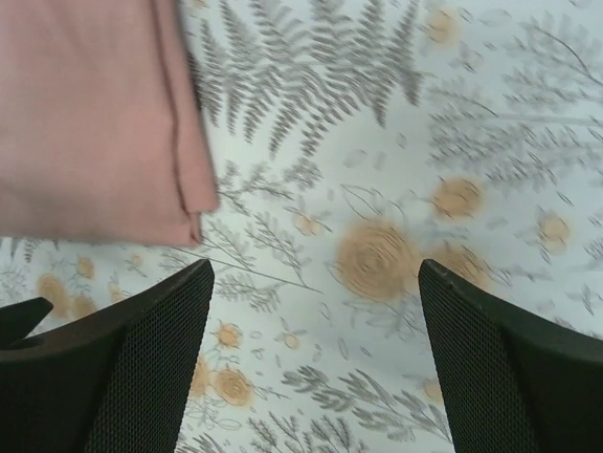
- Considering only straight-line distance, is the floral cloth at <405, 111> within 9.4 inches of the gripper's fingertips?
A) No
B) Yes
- B
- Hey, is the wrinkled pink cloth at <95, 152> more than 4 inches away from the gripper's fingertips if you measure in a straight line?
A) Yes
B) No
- A
